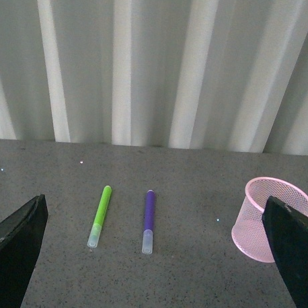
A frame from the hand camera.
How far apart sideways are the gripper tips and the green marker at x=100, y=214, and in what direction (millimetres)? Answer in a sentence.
To be in line with the green marker at x=100, y=214, the fingertips should slide 55 millimetres left.
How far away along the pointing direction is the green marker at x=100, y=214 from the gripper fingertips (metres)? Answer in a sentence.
Along where the gripper points, the separation between its tips and the green marker at x=100, y=214 is 0.262 metres.
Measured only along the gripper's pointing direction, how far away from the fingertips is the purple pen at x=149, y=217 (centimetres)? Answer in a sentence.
Depth-wise, along the approach, the purple pen at x=149, y=217 lies in front of the fingers by 26.2 centimetres.
